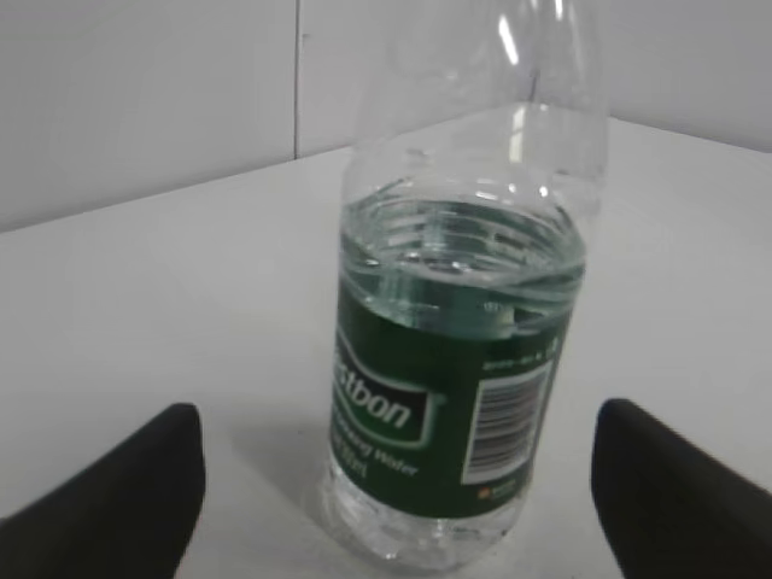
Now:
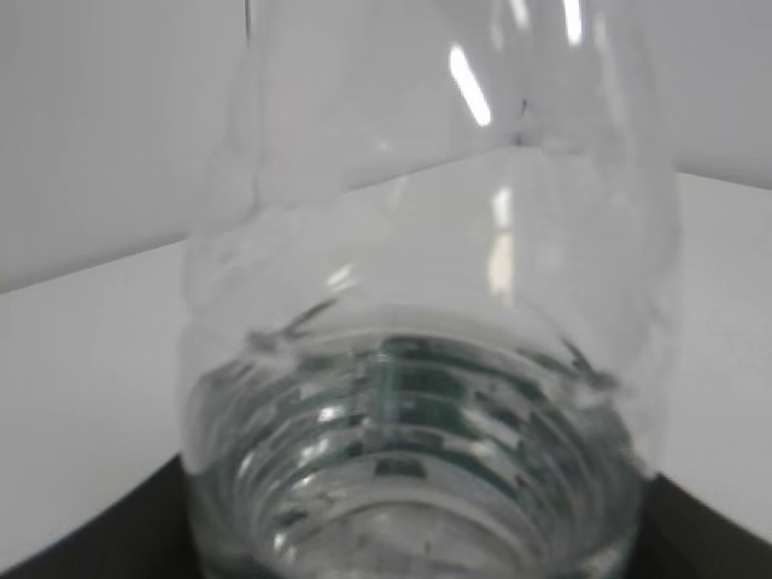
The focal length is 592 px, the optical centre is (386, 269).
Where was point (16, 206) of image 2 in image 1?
[107, 134]
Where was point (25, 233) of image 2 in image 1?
[114, 157]
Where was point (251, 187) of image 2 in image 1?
[292, 129]
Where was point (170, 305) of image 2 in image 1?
[234, 221]
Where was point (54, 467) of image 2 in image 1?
[171, 322]
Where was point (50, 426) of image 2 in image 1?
[160, 297]
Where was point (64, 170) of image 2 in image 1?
[145, 105]
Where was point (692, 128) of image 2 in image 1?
[690, 91]
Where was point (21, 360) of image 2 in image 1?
[125, 253]
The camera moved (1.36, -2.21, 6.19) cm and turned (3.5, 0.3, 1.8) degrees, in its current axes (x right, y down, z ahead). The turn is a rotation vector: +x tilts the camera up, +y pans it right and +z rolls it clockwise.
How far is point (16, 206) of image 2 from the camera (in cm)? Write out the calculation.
Same point in image 1: (107, 134)
Lens distortion: small
Corrected for the turn = (107, 134) rotated by (-3.5, -0.3, -1.8) degrees = (103, 180)
Disparity in x = 103 − 16 = 87 px
Pixels from centre = 103 − 386 = -283 px
Depth = (focal length × move right − pixels from centre × move ahead) / disparity = (592 × 1.36 − (-283) × 6.19) / 87 = (805.12 − (-1751.77)) / 87 = 2556.89 / 87 = 29.4 cm
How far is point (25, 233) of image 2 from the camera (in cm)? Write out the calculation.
Same point in image 1: (114, 157)
Lens distortion: small
Corrected for the turn = (114, 157) rotated by (-3.5, -0.3, -1.8) degrees = (110, 202)
Disparity in x = 110 − 25 = 85 px
Pixels from centre = 110 − 386 = -276 px
Depth = (focal length × move right − pixels from centre × move ahead) / disparity = (592 × 1.36 − (-276) × 6.19) / 85 = (805.12 − (-1708.44)) / 85 = 2513.56 / 85 = 29.6 cm
